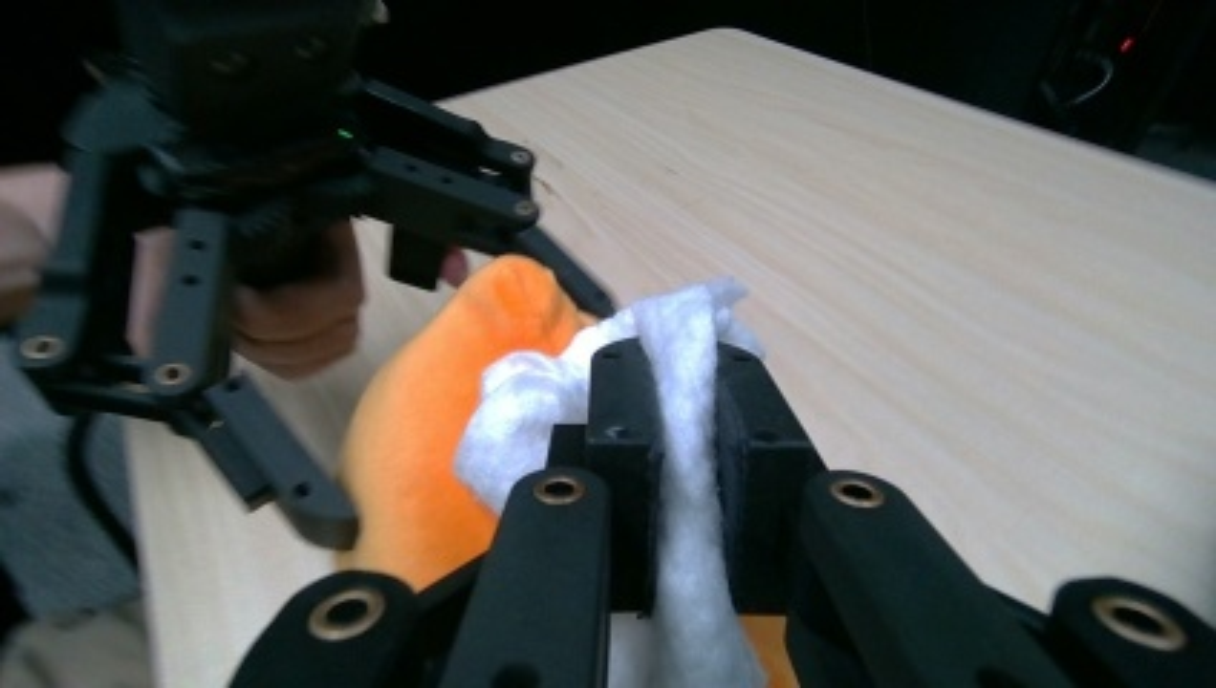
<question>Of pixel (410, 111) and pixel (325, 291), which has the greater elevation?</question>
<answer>Pixel (410, 111).</answer>
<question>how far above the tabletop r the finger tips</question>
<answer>Around 5.0 in.</answer>
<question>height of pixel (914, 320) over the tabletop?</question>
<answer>Around 0.0 in.</answer>
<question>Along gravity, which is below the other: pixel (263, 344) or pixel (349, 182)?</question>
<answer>Pixel (263, 344).</answer>
